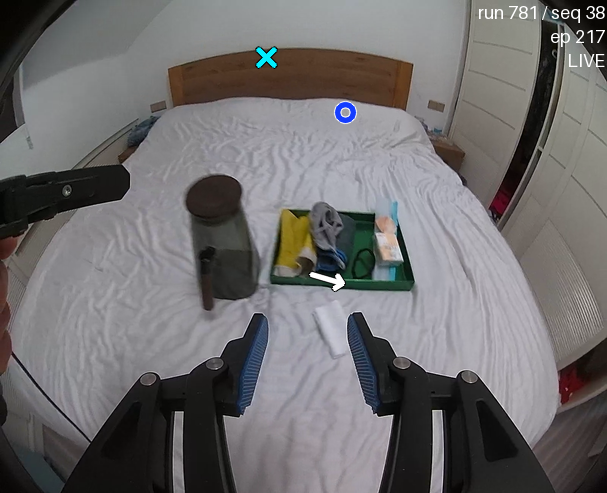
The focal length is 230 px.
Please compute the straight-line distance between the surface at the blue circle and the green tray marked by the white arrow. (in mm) 986
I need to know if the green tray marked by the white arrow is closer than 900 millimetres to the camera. yep
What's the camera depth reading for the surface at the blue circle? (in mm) 1014
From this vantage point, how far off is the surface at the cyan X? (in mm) 1157
